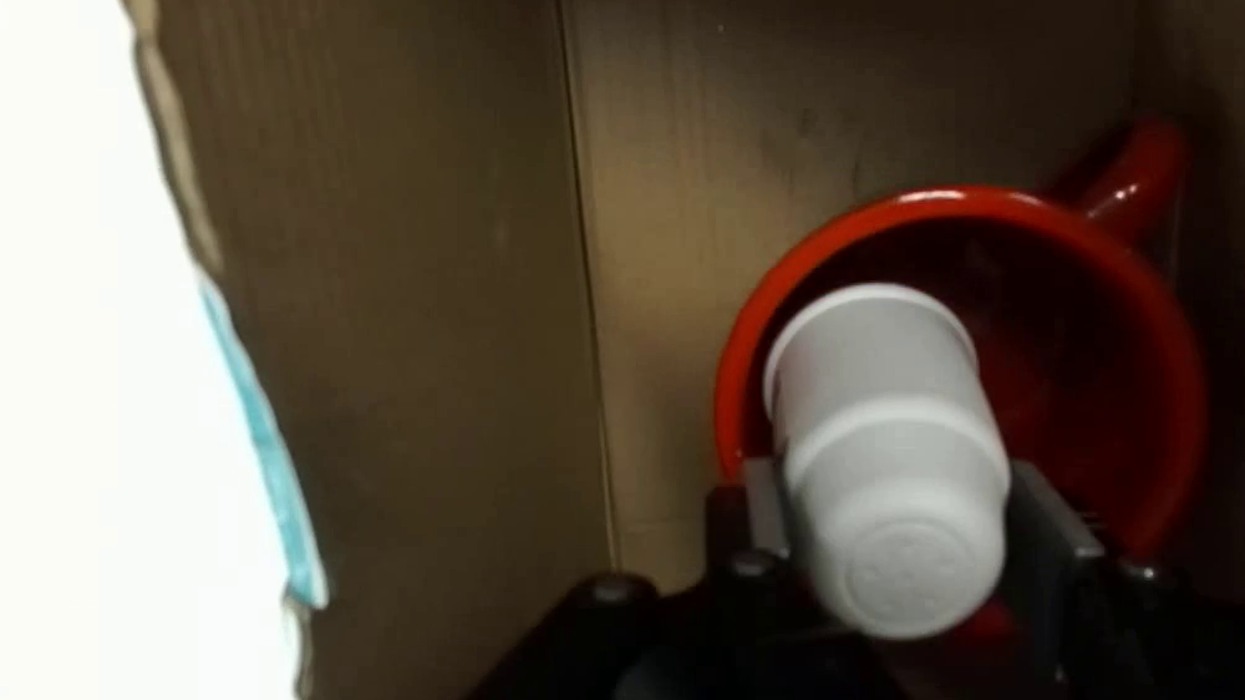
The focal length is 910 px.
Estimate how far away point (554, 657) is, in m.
0.105
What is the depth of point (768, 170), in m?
0.241
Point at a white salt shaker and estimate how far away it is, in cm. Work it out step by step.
Pixel: (897, 455)
Edge pixels: (783, 481), (1002, 440)
Size in pixels = sqrt((1002 - 783)**2 + (481 - 440)**2) = 223 px
Actual size ~ 3.6 cm
Distance from the camera = focal length * actual size / size in pixels = 910 * 3.6 / 223 = 14.7 cm
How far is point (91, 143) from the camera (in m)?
0.278
